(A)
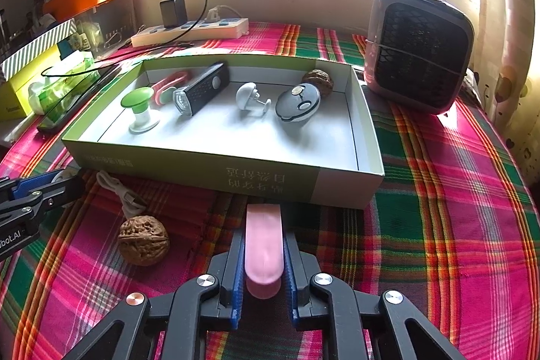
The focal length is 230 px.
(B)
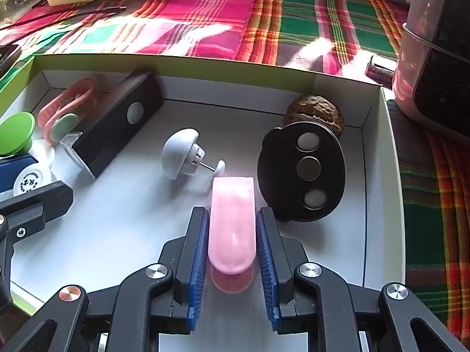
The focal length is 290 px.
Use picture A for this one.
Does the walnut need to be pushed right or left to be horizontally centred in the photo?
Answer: right
